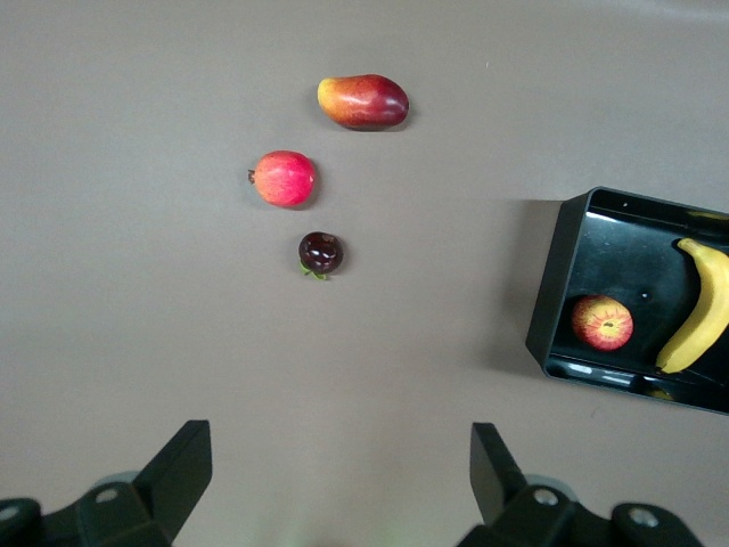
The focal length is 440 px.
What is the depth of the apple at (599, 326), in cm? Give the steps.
Physical size ≈ 6.9 cm
Edges: (590, 346), (613, 299)
Apparent size = √((613 − 590)² + (346 − 299)²) = 52 px
Depth = focal length × physical size / apparent size = 440 × 6.9 / 52 = 58.4 cm
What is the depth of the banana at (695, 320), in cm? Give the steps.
Physical size ≈ 16.8 cm
Edges: (687, 367), (709, 247)
Apparent size = √((709 − 687)² + (367 − 247)²) = 122 px
Depth = focal length × physical size / apparent size = 440 × 16.8 / 122 = 60.6 cm
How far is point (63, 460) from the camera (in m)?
0.699
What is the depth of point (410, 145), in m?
0.620
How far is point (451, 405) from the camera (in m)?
0.665
